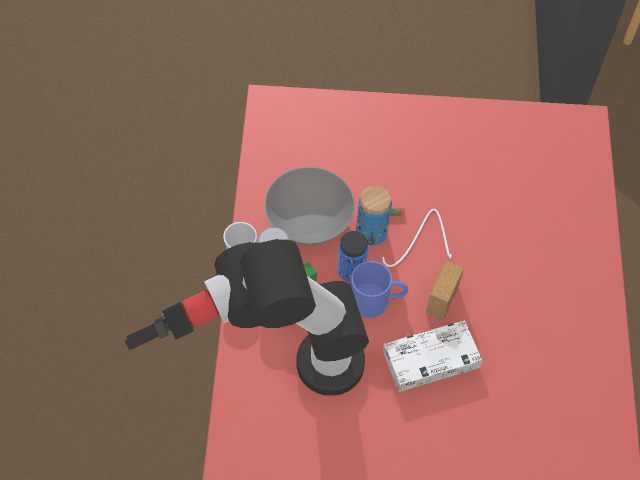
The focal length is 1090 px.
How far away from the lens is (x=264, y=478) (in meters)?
2.081

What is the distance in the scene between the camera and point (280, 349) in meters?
2.218

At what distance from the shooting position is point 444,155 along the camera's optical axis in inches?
97.21

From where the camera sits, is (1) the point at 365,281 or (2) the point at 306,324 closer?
(2) the point at 306,324

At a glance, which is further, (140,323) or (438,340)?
(140,323)

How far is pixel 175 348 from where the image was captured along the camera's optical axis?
9.952ft

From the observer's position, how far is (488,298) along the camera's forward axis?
2.287 metres

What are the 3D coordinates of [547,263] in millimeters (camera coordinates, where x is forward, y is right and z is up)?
(2333, 485, -50)

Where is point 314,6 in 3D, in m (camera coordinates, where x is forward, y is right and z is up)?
(3.681, -0.019, 0.785)

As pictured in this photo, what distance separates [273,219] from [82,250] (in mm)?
1038

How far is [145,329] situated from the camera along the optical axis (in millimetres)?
1926

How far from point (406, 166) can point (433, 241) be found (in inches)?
7.89

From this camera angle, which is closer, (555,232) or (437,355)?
(437,355)

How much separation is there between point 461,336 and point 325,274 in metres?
0.317

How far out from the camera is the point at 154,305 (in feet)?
10.169

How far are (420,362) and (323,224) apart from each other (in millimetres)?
389

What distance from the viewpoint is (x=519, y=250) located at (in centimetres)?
234.8
